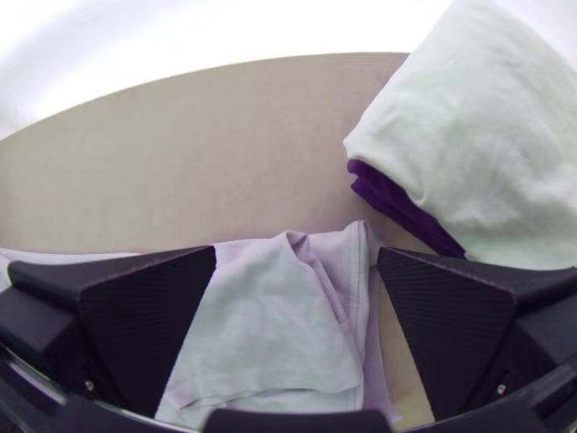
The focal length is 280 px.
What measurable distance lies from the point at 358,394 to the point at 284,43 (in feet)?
1.101

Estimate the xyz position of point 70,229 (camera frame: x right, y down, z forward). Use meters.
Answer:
(-0.266, 0.026, 0.258)

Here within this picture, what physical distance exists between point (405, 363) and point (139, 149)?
323 millimetres

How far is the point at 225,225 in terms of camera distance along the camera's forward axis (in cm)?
22.9

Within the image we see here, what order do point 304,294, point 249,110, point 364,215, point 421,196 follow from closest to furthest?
point 421,196 → point 304,294 → point 364,215 → point 249,110

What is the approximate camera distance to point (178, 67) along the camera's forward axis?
0.263 meters

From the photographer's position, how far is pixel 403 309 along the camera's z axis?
91 millimetres

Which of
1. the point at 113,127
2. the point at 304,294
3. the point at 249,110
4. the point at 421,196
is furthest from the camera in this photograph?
the point at 113,127

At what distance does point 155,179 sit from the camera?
0.246 metres

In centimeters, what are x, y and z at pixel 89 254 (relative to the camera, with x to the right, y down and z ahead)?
(-22.3, 5.0, 24.8)

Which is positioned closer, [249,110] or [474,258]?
[474,258]

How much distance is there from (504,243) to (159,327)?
170 millimetres

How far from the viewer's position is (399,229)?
0.680ft

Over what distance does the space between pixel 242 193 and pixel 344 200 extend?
8.5cm

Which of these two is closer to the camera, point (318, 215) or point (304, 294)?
point (304, 294)

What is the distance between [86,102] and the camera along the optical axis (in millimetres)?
283

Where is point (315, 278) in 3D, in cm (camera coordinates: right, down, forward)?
(1.7, 4.0, 17.4)

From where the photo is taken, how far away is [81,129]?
27.7 cm

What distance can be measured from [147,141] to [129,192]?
0.057 meters

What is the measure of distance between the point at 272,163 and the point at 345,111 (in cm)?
7.9

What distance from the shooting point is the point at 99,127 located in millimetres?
270

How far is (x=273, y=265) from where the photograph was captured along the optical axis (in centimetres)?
17.7

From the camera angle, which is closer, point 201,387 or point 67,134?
point 201,387
